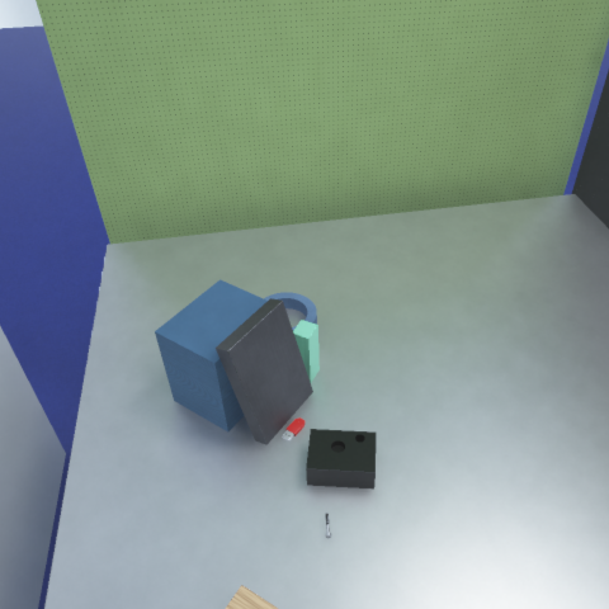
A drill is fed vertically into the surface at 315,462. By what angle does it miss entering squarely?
1°
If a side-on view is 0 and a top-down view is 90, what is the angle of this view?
41°
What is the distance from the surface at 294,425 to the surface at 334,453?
91 mm
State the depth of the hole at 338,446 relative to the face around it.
10 mm
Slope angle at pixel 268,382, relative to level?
74°
